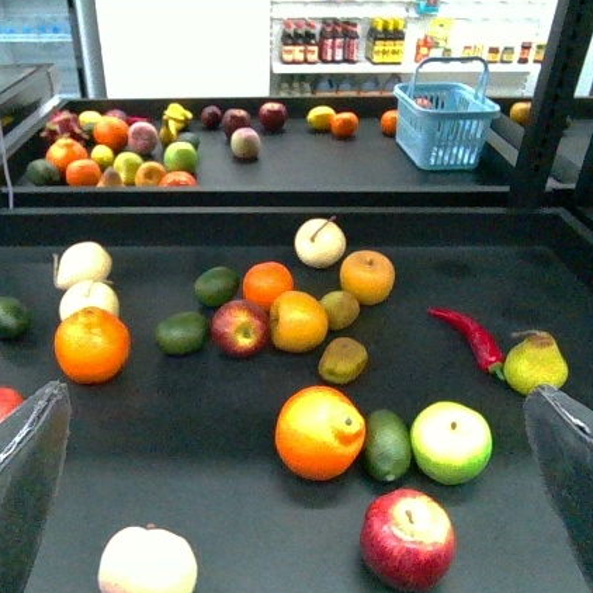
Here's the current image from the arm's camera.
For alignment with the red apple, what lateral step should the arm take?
4.9 inches right
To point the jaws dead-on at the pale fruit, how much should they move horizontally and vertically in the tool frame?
3.5 inches left, 14.1 inches down
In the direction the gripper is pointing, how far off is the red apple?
about 8.7 inches
